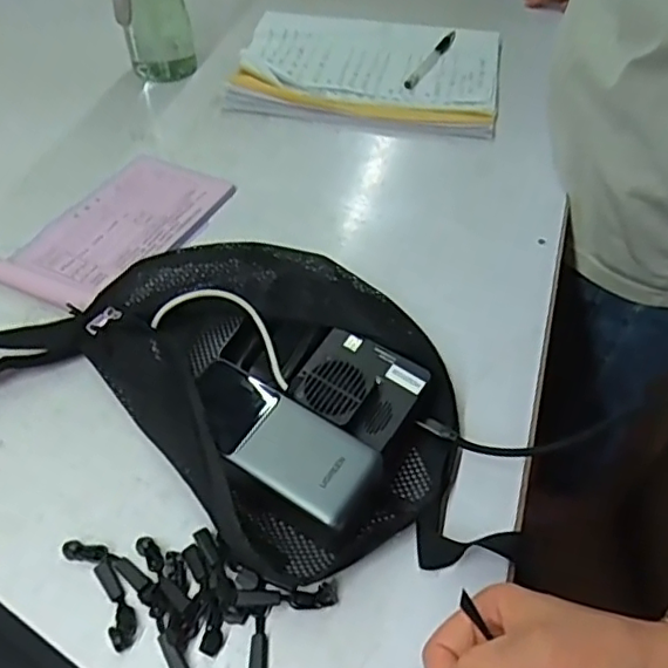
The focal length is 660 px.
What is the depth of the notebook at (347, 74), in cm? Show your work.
Endpoints: (238, 62), (498, 87)
Real size: about 29.9 cm
Size in pixels = sqrt((498 - 238)^2 + (87 - 62)^2) = 261 px
Depth = focal length * real size / size in pixels = 660 * 29.9 / 261 = 75.6 cm
